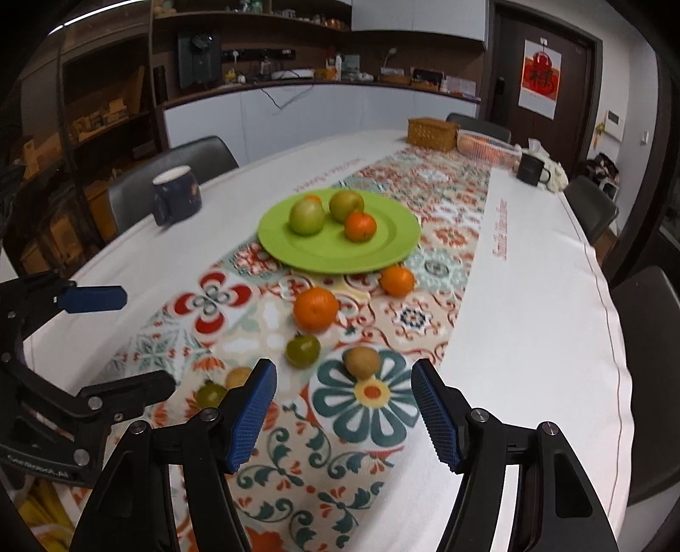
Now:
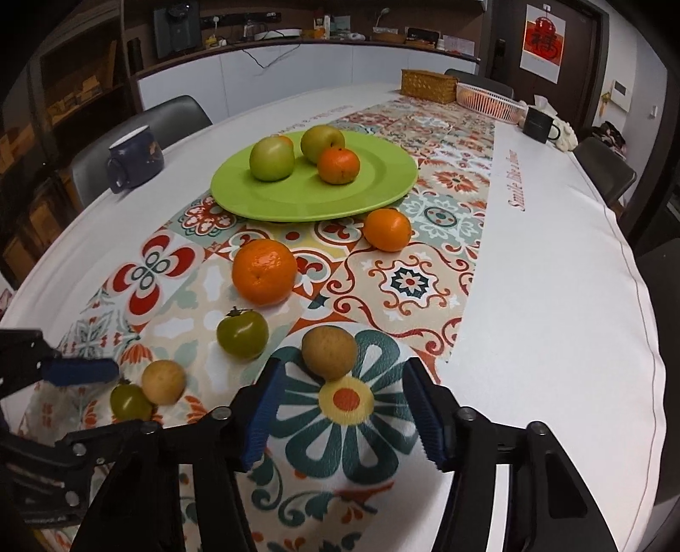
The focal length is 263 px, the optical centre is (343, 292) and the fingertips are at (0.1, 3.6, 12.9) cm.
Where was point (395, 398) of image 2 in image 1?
[404, 392]
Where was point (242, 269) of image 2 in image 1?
[304, 306]
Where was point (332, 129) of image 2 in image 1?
[354, 193]
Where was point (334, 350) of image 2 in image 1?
[367, 359]
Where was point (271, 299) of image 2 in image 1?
[320, 328]
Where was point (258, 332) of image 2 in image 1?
[315, 349]
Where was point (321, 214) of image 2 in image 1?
[350, 268]
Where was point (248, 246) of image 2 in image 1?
[306, 291]
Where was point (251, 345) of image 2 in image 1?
[311, 357]
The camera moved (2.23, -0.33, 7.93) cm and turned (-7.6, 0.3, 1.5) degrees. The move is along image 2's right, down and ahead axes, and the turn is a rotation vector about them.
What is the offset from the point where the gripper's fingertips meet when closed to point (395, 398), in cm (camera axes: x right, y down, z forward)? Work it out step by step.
Same point in image 1: (404, 392)
Lens distortion: small
With the camera's turn undone = (404, 392) rotated by (7.6, -0.3, -1.5) degrees = (402, 352)
Disparity in y = 352 − 398 = -46 px
Pixels from centre = 352 − 292 = 60 px
Depth = (focal length × move down − pixels from centre × move ahead) ÷ disparity = (263 × (-0.33) − 60 × 7.93) ÷ (-46) = (-86.79 − 475.8) ÷ (-46) = -562.59 ÷ (-46) = 12.2 cm
Right of the camera ≈ 2.6 cm
Down from the camera ≈ 5.3 cm
Offset = (right, down, depth) − fingertips = (2.6, 5.3, 12.2) − (0.1, 3.6, 12.9) = (2.5, 1.7, -0.7) cm
Would closing now pinch that exact spot? maybe
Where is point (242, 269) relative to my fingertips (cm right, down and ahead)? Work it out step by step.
Same point in image 1: (304, 306)
Lens distortion: too large to triangulate
Depth ≈ 14.2 cm
Right of the camera ≈ -5.8 cm
Down from the camera ≈ -1.3 cm
Offset = (right, down, depth) − fingertips = (-5.8, -1.3, 14.2) − (0.1, 3.6, 12.9) = (-5.9, -4.9, 1.3) cm
Would closing now pinch that exact spot? no
